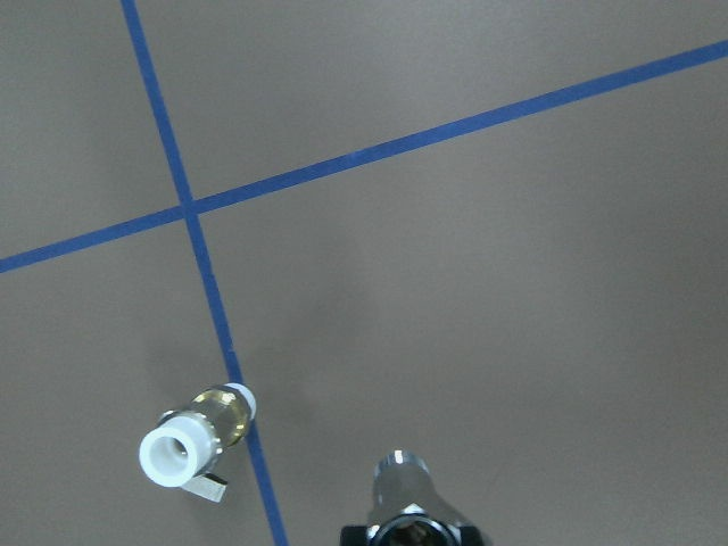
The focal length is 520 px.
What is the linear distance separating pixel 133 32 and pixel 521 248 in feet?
1.031

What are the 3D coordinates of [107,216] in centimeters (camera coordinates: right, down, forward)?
(-18.9, -4.0, 38.6)

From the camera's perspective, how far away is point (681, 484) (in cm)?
34.1

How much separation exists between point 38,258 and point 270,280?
0.594 feet

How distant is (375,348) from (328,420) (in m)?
0.062

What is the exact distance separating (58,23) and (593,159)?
0.392m

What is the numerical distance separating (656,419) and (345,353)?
209 mm

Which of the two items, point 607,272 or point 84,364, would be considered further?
point 84,364

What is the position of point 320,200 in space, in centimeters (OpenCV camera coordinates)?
(-3.1, -4.9, 36.4)

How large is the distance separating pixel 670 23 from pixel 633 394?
239mm

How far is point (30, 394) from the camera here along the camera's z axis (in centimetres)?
39.9

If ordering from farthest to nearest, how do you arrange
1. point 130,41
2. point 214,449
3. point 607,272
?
point 130,41 > point 607,272 > point 214,449

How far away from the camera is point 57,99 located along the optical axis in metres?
0.387

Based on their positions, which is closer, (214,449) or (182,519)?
(214,449)

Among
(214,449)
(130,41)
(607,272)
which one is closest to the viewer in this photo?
(214,449)

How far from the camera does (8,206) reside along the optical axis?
39.6cm

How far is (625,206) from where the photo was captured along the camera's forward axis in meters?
0.339

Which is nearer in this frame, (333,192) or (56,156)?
(333,192)

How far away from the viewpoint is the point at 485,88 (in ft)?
1.140

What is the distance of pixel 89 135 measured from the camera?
1.262 feet

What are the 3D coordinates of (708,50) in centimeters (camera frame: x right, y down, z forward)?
(21.7, -13.9, 33.0)

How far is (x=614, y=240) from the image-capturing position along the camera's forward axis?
0.341 meters

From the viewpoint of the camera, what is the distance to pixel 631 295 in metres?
0.341
